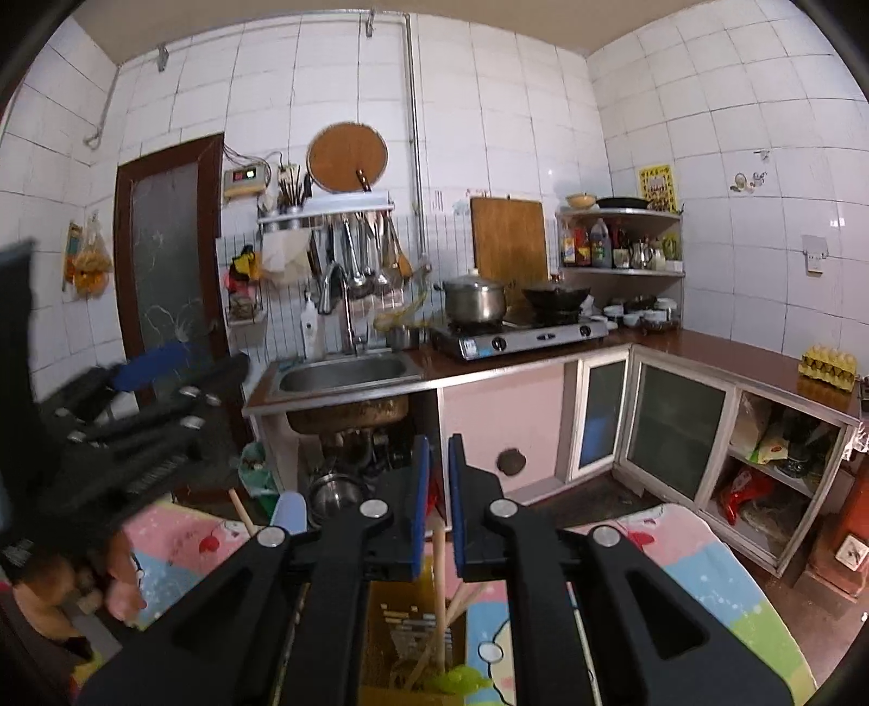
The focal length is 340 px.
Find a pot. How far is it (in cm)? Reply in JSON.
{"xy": [476, 301], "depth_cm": 123.1}
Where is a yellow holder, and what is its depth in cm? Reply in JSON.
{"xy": [402, 624], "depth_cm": 19.2}
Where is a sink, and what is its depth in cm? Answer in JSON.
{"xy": [342, 374], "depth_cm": 114.4}
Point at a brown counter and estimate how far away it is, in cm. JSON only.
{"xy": [722, 354], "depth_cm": 103.6}
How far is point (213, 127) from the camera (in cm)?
104.8
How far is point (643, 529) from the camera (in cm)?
33.4
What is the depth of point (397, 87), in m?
1.281
